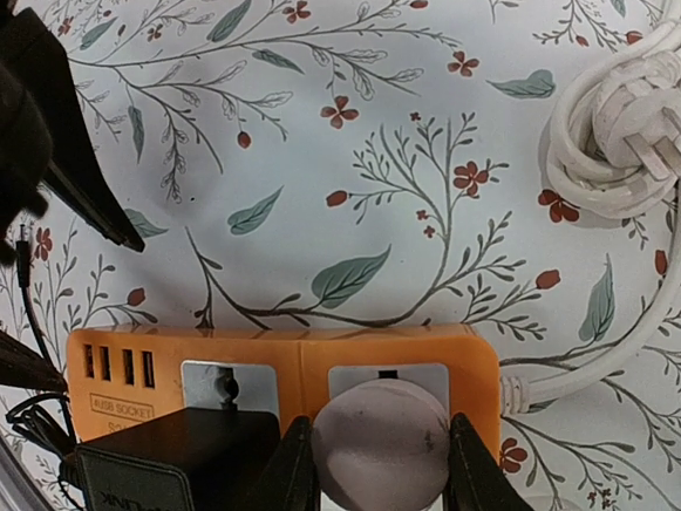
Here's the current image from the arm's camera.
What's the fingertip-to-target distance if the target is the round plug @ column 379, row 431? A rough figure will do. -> The round plug @ column 379, row 431 lies roughly 1 cm from the fingertips.
